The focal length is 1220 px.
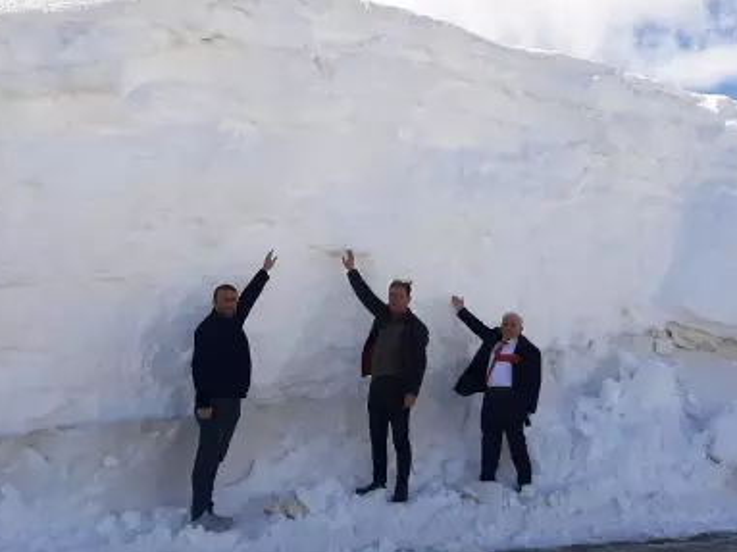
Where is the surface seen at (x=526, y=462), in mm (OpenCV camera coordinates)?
(1149, 1360, 8872)

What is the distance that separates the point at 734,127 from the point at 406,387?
5157mm

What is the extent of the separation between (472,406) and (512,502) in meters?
1.11

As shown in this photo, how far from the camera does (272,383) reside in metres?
8.93

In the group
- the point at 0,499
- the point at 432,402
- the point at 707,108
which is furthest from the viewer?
the point at 707,108

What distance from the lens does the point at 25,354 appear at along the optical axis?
8218 mm

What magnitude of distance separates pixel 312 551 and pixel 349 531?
368 millimetres

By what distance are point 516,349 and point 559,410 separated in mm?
936

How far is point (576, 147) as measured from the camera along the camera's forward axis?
1067 centimetres

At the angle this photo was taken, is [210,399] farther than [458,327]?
No

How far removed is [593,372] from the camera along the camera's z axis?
1018cm

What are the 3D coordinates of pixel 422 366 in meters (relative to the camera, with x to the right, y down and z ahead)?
(0.38, 0.64, 8.59)

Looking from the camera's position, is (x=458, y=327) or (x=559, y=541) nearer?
(x=559, y=541)

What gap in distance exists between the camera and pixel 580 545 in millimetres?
8226

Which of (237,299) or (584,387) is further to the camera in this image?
(584,387)

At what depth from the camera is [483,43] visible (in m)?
10.3

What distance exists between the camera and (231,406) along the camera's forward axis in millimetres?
8000

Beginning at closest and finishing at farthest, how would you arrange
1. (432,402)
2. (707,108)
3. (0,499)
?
(0,499) → (432,402) → (707,108)

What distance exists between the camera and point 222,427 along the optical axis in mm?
7943

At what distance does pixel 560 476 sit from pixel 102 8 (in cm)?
477

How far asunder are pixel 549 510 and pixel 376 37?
12.9 ft

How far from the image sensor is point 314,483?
334 inches

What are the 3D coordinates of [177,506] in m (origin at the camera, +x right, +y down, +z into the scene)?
(-1.25, 1.52, 7.98)
